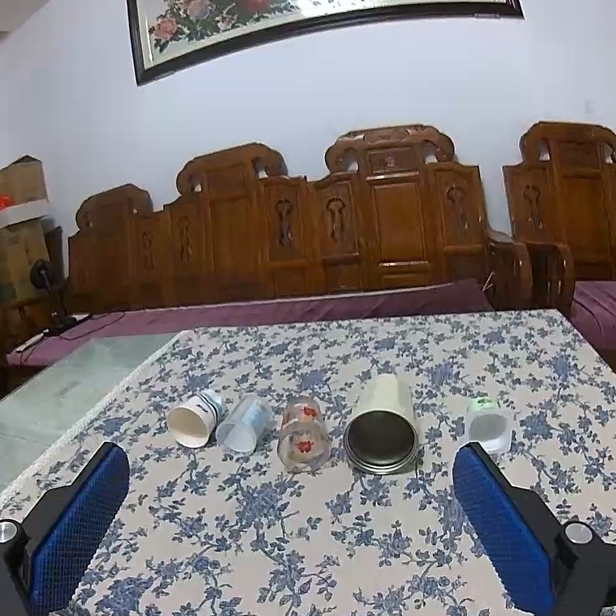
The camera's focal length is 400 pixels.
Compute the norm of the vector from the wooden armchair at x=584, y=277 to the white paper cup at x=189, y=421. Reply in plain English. The distance separating the wooden armchair at x=584, y=277 and the white paper cup at x=189, y=421 is roughly 154.4 cm.
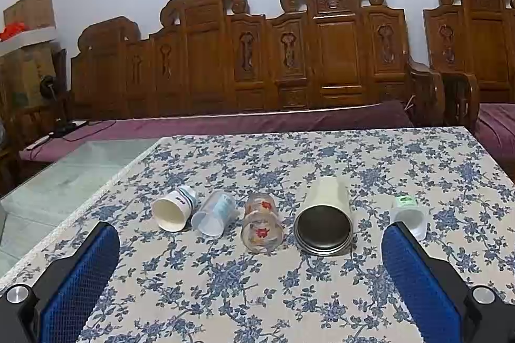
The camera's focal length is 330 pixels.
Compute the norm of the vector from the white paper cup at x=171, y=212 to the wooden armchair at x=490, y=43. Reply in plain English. The distance separating the white paper cup at x=171, y=212 and the wooden armchair at x=490, y=43 is roughly 162.6 cm.
